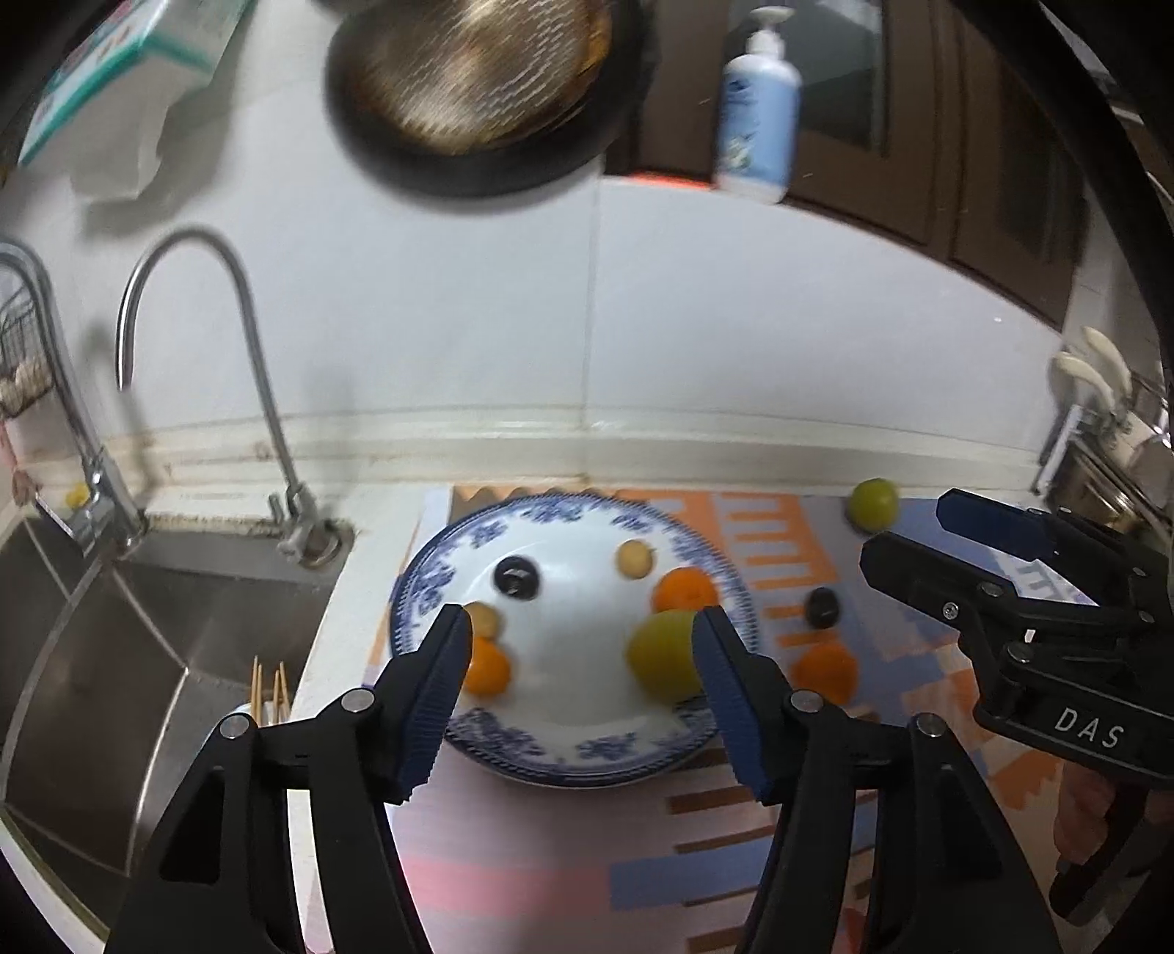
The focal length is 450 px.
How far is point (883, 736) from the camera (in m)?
0.062
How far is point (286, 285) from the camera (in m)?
0.275
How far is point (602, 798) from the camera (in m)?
0.181
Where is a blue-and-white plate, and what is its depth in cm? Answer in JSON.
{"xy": [587, 764], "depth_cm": 18.5}
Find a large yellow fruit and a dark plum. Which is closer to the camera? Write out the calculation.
Large yellow fruit: at (663, 653), depth ≈ 20.2 cm
Dark plum: at (516, 577), depth ≈ 26.5 cm
Depths: 20.2 < 26.5
Closer: large yellow fruit
